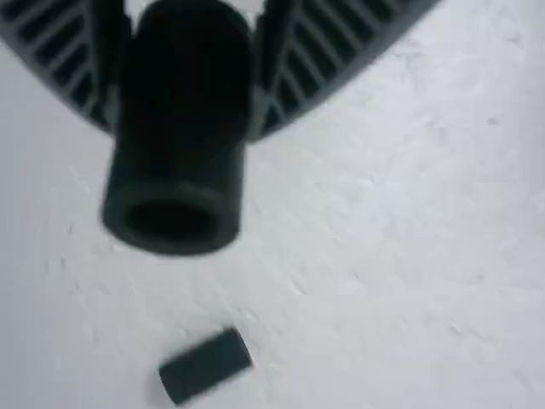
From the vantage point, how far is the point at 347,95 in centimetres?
31.3

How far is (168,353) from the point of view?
0.308 m

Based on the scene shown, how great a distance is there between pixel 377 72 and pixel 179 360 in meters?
0.278

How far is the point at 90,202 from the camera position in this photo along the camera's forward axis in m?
0.342

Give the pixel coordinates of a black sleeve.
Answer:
(174, 170)

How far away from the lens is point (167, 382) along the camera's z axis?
0.305m

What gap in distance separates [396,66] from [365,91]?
0.103ft

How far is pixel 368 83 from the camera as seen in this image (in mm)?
312

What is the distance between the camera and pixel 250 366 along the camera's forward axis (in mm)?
295

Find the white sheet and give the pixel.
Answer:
(410, 256)

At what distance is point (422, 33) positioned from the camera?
31.2cm

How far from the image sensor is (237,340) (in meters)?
0.299

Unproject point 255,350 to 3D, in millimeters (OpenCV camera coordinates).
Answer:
(-9, 116, 296)

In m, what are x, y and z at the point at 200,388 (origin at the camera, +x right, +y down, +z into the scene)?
(-0.052, 0.147, 0.300)
